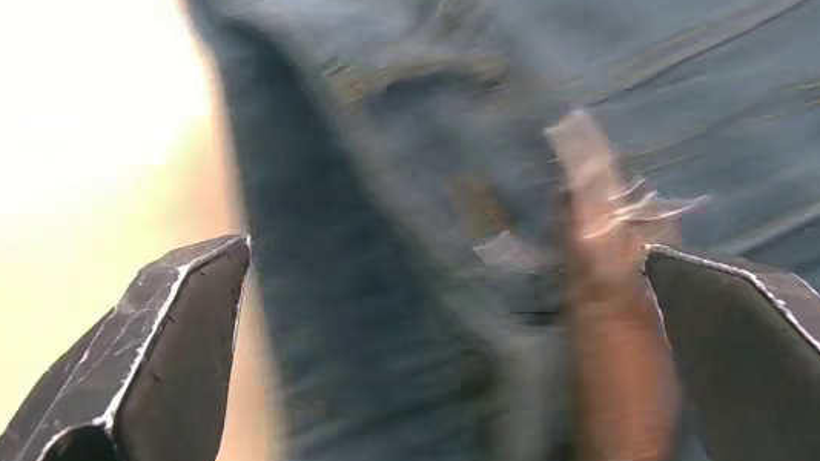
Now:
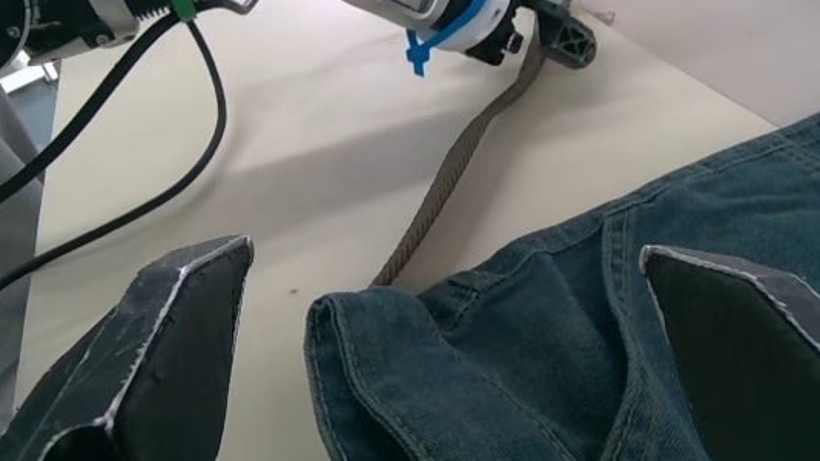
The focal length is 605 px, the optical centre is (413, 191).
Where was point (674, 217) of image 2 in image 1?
out of view
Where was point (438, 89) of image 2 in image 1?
out of view
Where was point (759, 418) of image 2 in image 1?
on the gripper
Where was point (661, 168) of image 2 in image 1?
out of view
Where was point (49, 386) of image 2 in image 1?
on the gripper
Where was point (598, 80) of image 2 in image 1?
out of view
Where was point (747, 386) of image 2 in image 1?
on the gripper
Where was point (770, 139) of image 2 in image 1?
out of view
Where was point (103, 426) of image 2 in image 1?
on the gripper
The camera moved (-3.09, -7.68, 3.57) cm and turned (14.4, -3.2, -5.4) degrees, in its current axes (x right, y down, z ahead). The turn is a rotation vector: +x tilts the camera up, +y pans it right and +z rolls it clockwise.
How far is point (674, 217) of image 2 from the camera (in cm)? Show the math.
Same point in image 1: out of view, so can't triangulate
Estimated depth: about 26.7 cm
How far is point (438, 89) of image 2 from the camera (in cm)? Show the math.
Same point in image 1: out of view, so can't triangulate
Estimated depth: about 38.4 cm
